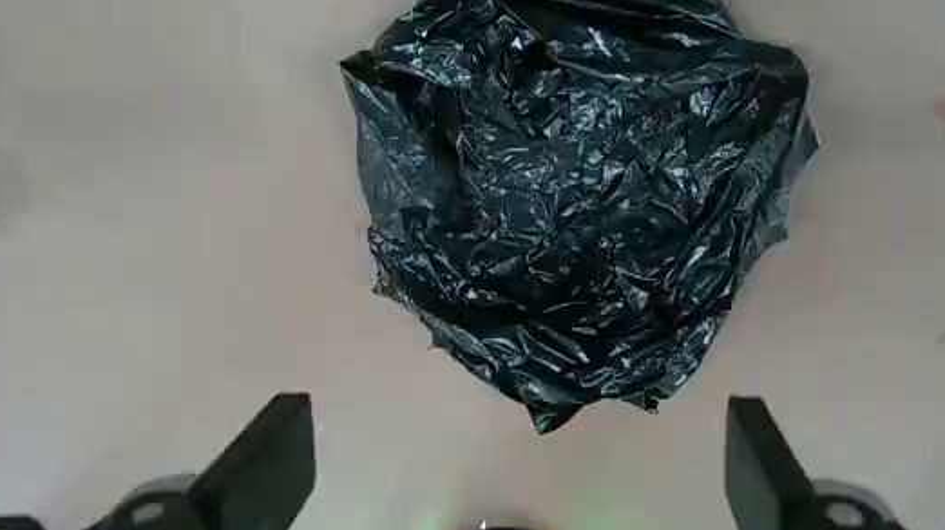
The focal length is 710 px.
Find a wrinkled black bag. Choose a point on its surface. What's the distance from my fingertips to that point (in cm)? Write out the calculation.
Where the fingertips would meet: at (523, 407), depth ≈ 15.6 cm
Wrinkled black bag: at (583, 152), depth ≈ 54.4 cm
Ahead = object depth - fingertip depth = 54.4 - 15.6 = 38.8 cm
Right of the fingertips ≈ 2.6 cm
Down from the fingertips ≈ -7.2 cm
Straight-line distance = √(ahead² + right² + down²) = √(38.8² + 2.6² + (-7.2)²) = 39.5 cm
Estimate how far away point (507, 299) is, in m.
0.590
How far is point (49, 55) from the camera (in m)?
0.534
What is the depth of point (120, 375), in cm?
64.9
